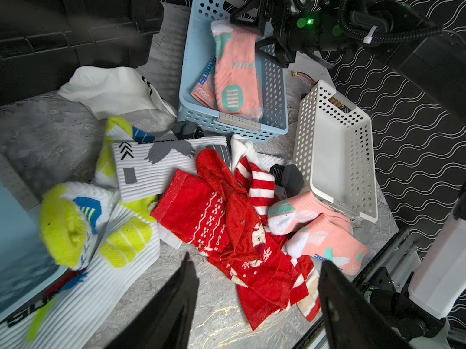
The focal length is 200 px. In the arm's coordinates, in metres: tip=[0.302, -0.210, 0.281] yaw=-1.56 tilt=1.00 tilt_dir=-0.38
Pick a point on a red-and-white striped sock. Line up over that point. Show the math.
Red-and-white striped sock: at (256, 179)
Where the gripper would land: (168, 261)
Error right in the picture ~ 0.118 m
Error up in the picture ~ 0.124 m
Picture right, in the arm's axes = (cos(yaw), sin(yaw)) = (cos(-1.56), sin(-1.56)) = (0.011, -1.000)
Picture up, in the arm's axes = (-sin(yaw), cos(yaw)) = (1.000, 0.011)
Move = error right * picture right + error up * picture up = 0.118 * (0.011, -1.000) + 0.124 * (1.000, 0.011) = (0.125, -0.117) m
New position = tip + move = (0.302, -0.210) + (0.125, -0.117) = (0.427, -0.327) m
Distance to move = sqrt(0.125**2 + (-0.117)**2) = 0.171 m
Lined up before the move (within 0.02 m)? 0.171 >= 0.02, so no
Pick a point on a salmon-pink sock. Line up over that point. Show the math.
Salmon-pink sock: at (294, 211)
Where the gripper would land: (168, 261)
Error right in the picture ~ 0.186 m
Error up in the picture ~ 0.074 m
Picture right, in the arm's axes = (cos(yaw), sin(yaw)) = (cos(-1.56), sin(-1.56)) = (0.011, -1.000)
Picture up, in the arm's axes = (-sin(yaw), cos(yaw)) = (1.000, 0.011)
Move = error right * picture right + error up * picture up = 0.186 * (0.011, -1.000) + 0.074 * (1.000, 0.011) = (0.076, -0.185) m
New position = tip + move = (0.302, -0.210) + (0.076, -0.185) = (0.378, -0.395) m
Distance to move = sqrt(0.076**2 + (-0.185)**2) = 0.200 m
Lined up before the move (within 0.02 m)? 0.200 >= 0.02, so no
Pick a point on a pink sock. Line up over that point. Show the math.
Pink sock: at (236, 76)
Where the gripper would land: (168, 261)
Error right in the picture ~ 0.065 m
Error up in the picture ~ 0.316 m
Picture right, in the arm's axes = (cos(yaw), sin(yaw)) = (cos(-1.56), sin(-1.56)) = (0.011, -1.000)
Picture up, in the arm's axes = (-sin(yaw), cos(yaw)) = (1.000, 0.011)
Move = error right * picture right + error up * picture up = 0.065 * (0.011, -1.000) + 0.316 * (1.000, 0.011) = (0.317, -0.062) m
New position = tip + move = (0.302, -0.210) + (0.317, -0.062) = (0.619, -0.272) m
Distance to move = sqrt(0.317**2 + (-0.062)**2) = 0.323 m
Lined up before the move (within 0.02 m)? 0.323 >= 0.02, so no
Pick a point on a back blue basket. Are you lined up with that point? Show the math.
Back blue basket: at (222, 123)
Where the gripper would land: (168, 261)
Error right in the picture ~ 0.048 m
Error up in the picture ~ 0.214 m
Picture right, in the arm's axes = (cos(yaw), sin(yaw)) = (cos(-1.56), sin(-1.56)) = (0.011, -1.000)
Picture up, in the arm's axes = (-sin(yaw), cos(yaw)) = (1.000, 0.011)
Move = error right * picture right + error up * picture up = 0.048 * (0.011, -1.000) + 0.214 * (1.000, 0.011) = (0.215, -0.046) m
New position = tip + move = (0.302, -0.210) + (0.215, -0.046) = (0.517, -0.256) m
Distance to move = sqrt(0.215**2 + (-0.046)**2) = 0.220 m
Lined up (within 0.02 m)? 0.220 >= 0.02, so no
